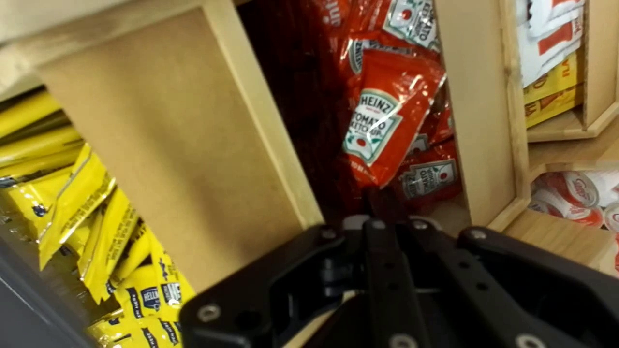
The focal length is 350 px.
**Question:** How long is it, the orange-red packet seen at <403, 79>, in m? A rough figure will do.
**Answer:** around 0.05 m

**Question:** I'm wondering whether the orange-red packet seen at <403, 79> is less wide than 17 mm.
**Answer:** No

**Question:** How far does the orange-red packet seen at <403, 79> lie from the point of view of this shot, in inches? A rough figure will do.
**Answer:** The orange-red packet seen at <403, 79> sits about 5 in away.

